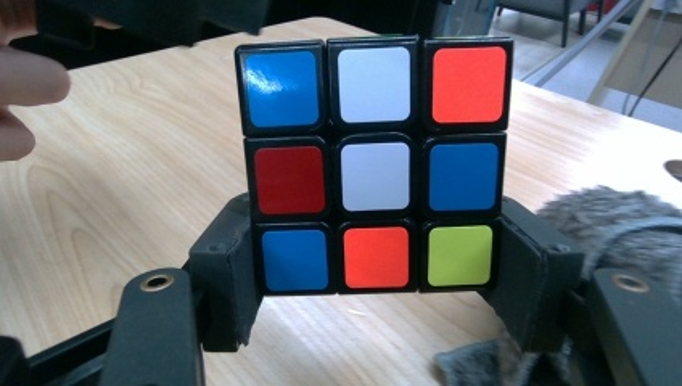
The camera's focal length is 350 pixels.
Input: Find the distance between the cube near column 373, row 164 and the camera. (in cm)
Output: 7.7 cm
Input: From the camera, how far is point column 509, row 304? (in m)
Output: 0.079 m
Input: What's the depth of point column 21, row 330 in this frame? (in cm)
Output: 16.8 cm
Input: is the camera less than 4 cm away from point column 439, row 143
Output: No
